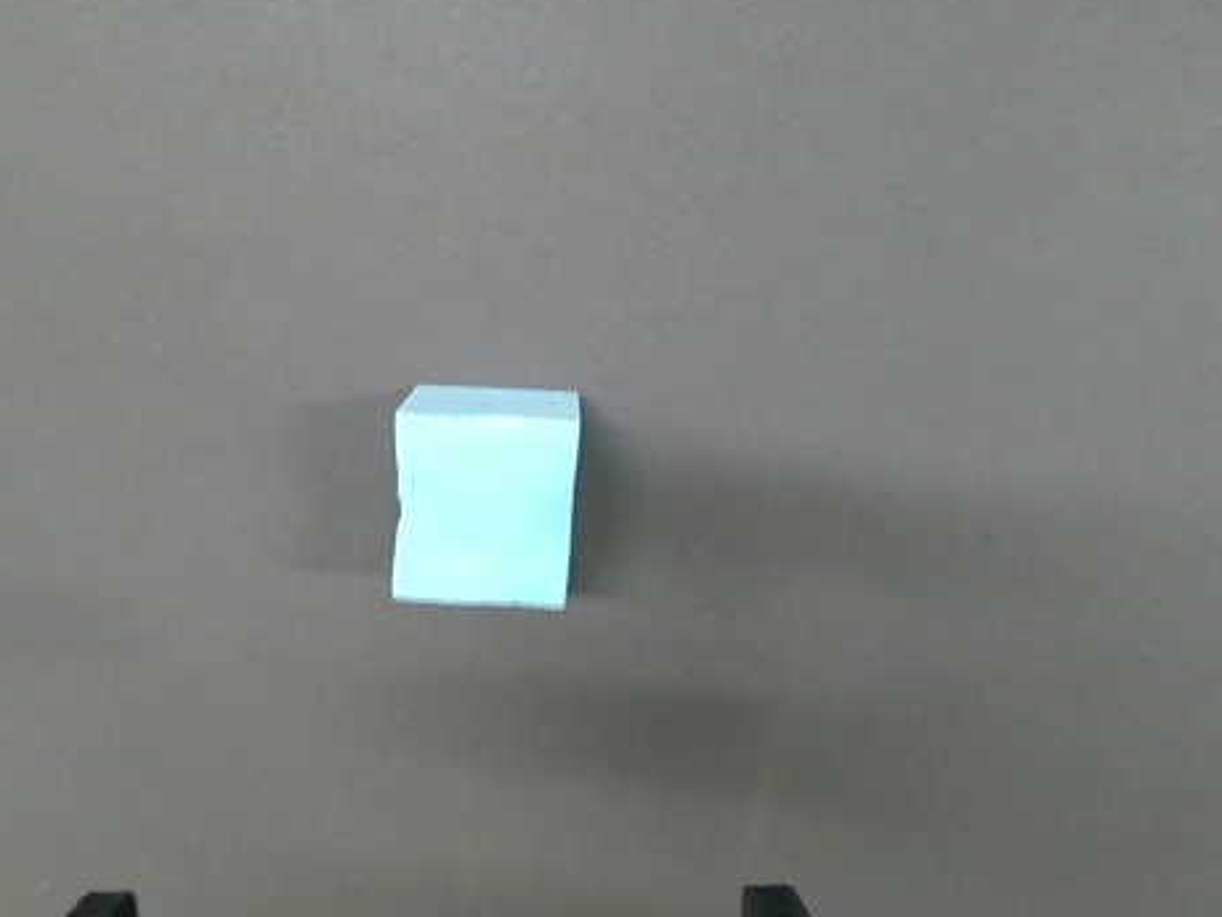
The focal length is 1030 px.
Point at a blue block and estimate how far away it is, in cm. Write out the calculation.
Position in the image: (487, 455)
Edge pixels: (398, 492), (571, 500)
Apparent size = sqrt((571 - 398)**2 + (500 - 492)**2) = 173 px
Actual size ~ 5.2 cm
Depth = focal length * actual size / apparent size = 1030 * 5.2 / 173 = 31.0 cm
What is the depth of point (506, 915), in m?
0.437
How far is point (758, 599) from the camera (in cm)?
38.5
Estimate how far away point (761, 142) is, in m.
0.333
